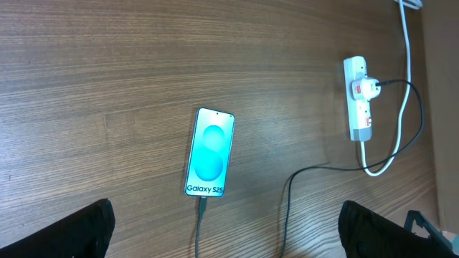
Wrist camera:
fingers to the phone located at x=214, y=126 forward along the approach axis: 0.284 meters
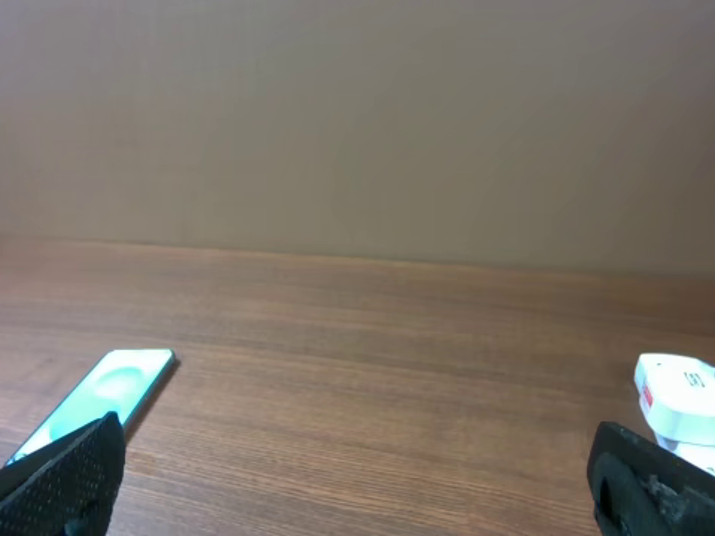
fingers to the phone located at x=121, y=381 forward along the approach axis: 0.261 meters
